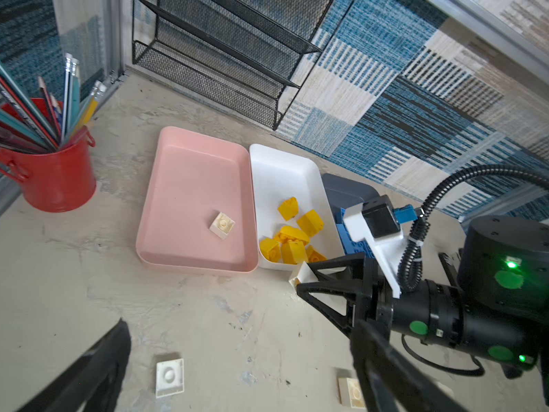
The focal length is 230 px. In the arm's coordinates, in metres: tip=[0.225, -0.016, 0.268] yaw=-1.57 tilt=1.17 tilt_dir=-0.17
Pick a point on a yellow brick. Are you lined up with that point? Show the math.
Yellow brick: pixel (311, 224)
Going straight down, the gripper lands at: (162, 373)
Error right in the picture ≈ 0.247 m
Error up in the picture ≈ 0.231 m
Picture right, in the arm's axes = (cos(yaw), sin(yaw)) = (cos(-1.57), sin(-1.57)) = (0.001, -1.000)
Picture up, in the arm's axes = (-sin(yaw), cos(yaw)) = (1.000, 0.001)
Move = error right × picture right + error up × picture up = 0.247 × (0.001, -1.000) + 0.231 × (1.000, 0.001) = (0.231, -0.247) m
Goal = tip + move = (0.225, -0.016) + (0.231, -0.247) = (0.456, -0.263) m
Length of the move = √(0.231² + (-0.247)²) = 0.338 m
Lined up (within 0.02 m)? 0.338 ≥ 0.02, so no
